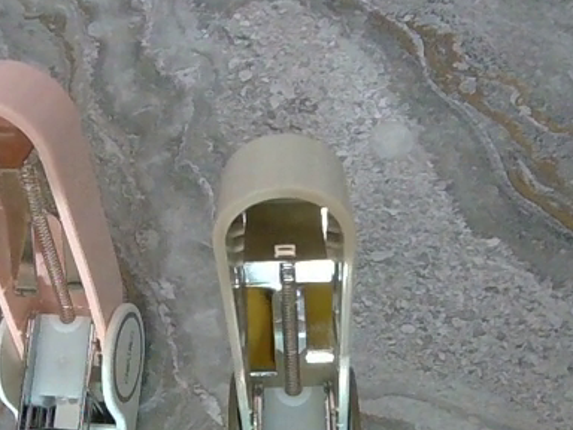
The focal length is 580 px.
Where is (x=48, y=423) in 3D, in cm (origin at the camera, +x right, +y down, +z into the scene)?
(-5.3, 4.6, 12.3)

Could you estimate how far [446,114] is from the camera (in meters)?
0.171

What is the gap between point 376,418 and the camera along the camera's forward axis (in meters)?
0.139

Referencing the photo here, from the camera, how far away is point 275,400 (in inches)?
4.50

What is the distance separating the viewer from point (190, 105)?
0.573ft

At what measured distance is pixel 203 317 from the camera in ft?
0.491

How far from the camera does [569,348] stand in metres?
0.144

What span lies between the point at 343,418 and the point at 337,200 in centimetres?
5.3

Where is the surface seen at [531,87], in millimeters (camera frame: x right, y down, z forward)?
(70, -36, 174)

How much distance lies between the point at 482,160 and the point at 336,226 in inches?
3.48

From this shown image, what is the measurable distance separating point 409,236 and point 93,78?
0.347 feet

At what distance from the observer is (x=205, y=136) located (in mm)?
170

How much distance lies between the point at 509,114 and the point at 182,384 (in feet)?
0.385

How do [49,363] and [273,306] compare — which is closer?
[273,306]

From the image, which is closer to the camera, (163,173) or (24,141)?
(24,141)

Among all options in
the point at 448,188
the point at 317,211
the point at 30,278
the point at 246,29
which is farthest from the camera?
the point at 246,29

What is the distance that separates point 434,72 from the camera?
0.580 feet

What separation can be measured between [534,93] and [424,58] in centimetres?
3.3

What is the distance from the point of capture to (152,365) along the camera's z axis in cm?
14.5

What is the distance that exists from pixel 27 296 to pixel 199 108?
7.7 centimetres

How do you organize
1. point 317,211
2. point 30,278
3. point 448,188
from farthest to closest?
point 448,188, point 30,278, point 317,211

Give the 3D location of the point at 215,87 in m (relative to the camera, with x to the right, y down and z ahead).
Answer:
(-0.021, -0.038, 0.177)

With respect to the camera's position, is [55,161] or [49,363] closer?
[55,161]
